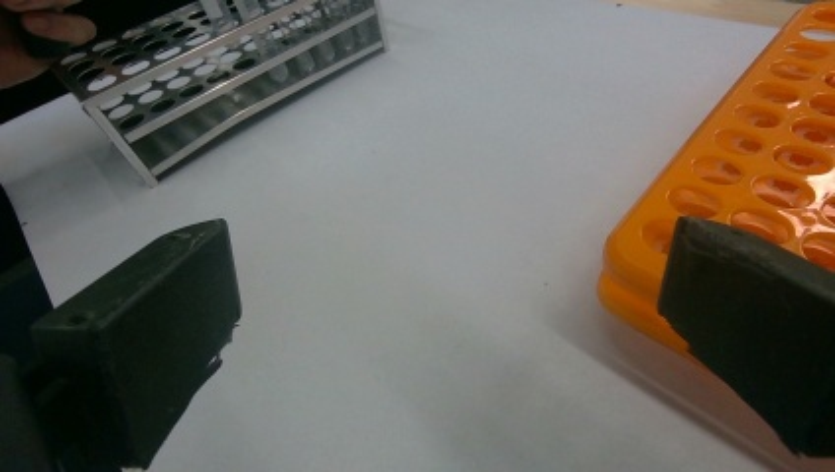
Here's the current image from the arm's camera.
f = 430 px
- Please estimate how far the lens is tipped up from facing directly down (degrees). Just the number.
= 43
